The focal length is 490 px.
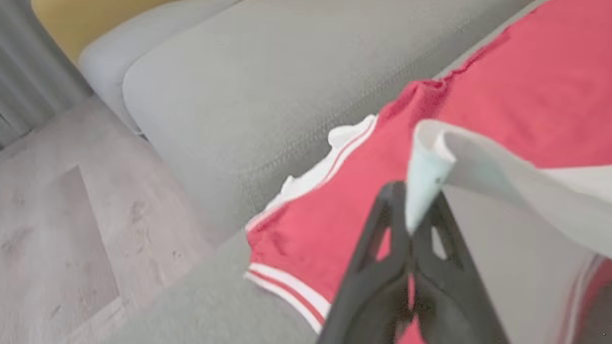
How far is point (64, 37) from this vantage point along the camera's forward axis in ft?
8.44

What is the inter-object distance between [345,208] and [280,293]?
0.07 metres

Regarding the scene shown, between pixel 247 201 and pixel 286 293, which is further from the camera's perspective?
pixel 247 201

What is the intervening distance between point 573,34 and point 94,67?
6.550 feet

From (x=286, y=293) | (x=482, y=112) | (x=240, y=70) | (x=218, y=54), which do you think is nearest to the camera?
(x=286, y=293)

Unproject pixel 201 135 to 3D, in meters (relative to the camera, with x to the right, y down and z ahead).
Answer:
(-0.141, -0.052, 0.722)

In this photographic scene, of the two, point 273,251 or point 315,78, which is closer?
point 273,251

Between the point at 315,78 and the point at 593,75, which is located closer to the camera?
the point at 593,75

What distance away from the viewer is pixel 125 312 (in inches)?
44.52

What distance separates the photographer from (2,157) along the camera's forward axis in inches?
120.46

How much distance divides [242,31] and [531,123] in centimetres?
84.5

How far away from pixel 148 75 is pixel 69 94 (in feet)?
8.02

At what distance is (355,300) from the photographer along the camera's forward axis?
0.246ft

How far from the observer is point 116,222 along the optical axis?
153.9 cm

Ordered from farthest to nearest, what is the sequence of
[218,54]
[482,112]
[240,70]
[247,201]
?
[218,54] → [240,70] → [247,201] → [482,112]

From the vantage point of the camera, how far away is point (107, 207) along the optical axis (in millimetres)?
1660

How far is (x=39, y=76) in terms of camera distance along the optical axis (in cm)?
328.4

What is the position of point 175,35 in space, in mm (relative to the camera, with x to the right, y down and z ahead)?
(-347, -375, 1413)

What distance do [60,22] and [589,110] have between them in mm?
2689

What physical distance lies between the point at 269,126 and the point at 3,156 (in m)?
2.96

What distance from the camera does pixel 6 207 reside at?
7.212 ft

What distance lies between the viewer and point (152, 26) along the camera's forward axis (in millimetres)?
1892

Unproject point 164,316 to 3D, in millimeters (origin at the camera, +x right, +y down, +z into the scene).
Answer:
(-95, 100, 366)
